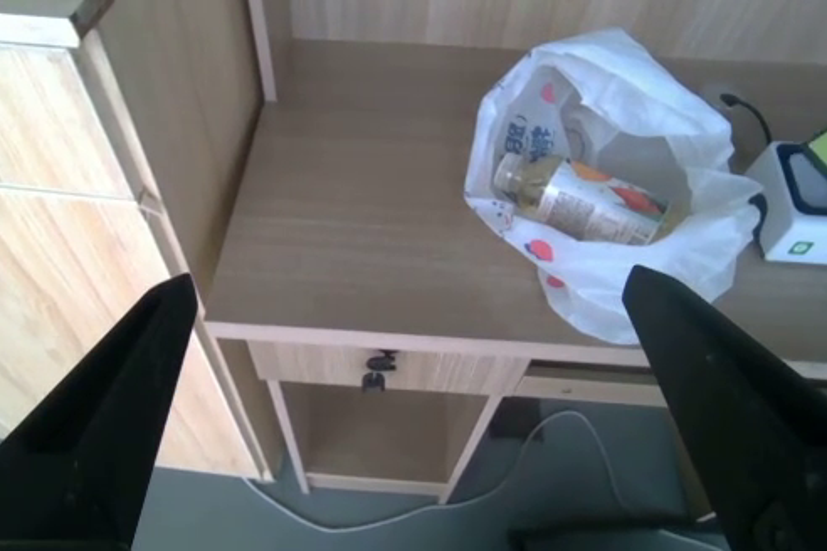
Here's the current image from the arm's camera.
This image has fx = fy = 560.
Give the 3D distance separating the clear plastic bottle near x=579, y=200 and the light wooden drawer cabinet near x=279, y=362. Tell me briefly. Roughly 0.341 m.
